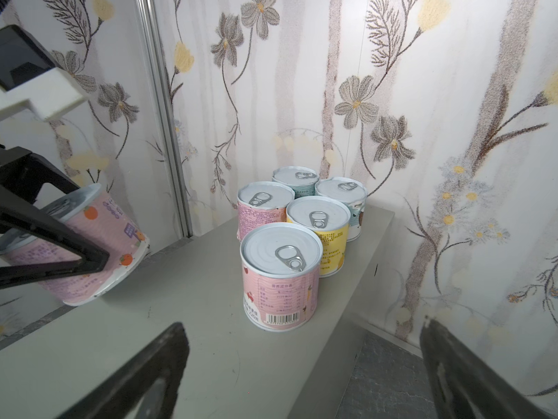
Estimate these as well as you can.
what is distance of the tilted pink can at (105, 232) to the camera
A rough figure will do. 20 centimeters
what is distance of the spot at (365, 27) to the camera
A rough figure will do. 42 centimeters
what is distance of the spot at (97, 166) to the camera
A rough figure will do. 71 centimeters
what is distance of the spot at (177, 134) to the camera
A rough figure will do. 82 centimeters
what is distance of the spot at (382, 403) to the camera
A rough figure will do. 47 centimeters
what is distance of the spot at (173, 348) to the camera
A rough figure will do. 9 centimeters
